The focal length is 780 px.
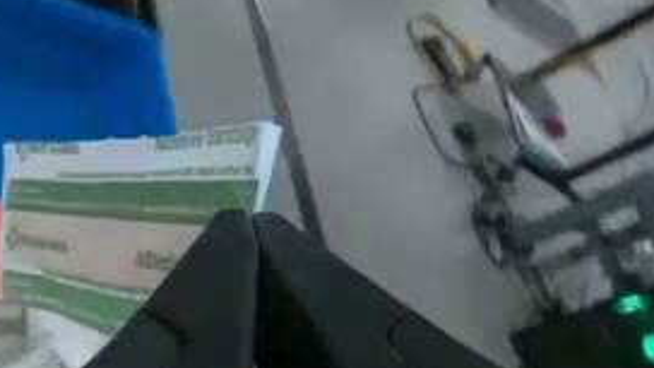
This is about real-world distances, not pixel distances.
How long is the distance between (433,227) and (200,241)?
2568mm

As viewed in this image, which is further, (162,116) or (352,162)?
(352,162)

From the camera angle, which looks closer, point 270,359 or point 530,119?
point 270,359

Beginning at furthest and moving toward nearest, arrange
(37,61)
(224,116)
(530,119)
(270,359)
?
1. (530,119)
2. (224,116)
3. (37,61)
4. (270,359)

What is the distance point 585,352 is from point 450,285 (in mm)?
460

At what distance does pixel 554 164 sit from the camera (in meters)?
3.38

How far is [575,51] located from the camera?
3.64 metres

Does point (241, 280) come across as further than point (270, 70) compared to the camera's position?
No

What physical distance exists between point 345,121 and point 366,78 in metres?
0.31

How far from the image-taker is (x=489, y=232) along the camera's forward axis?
2.94m

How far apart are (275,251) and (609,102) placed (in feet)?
14.00

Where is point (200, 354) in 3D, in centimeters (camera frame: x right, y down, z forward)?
(-1.1, 1.4, 6.7)

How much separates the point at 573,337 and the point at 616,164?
3.165 ft

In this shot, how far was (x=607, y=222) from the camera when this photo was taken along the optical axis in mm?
3114

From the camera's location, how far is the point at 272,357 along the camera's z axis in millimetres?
89

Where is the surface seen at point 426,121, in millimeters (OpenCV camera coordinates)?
(349, -234, 2961)

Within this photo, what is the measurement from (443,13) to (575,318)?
1.51m

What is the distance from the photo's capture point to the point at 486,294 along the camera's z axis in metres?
2.71

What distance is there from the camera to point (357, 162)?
7.999 ft

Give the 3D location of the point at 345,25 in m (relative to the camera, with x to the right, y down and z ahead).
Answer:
(0.057, -0.567, 2.810)

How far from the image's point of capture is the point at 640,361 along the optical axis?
2.55 meters

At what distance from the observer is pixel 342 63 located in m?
2.66

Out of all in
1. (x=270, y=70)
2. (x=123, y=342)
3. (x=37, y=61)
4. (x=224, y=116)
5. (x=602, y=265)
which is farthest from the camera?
(x=602, y=265)
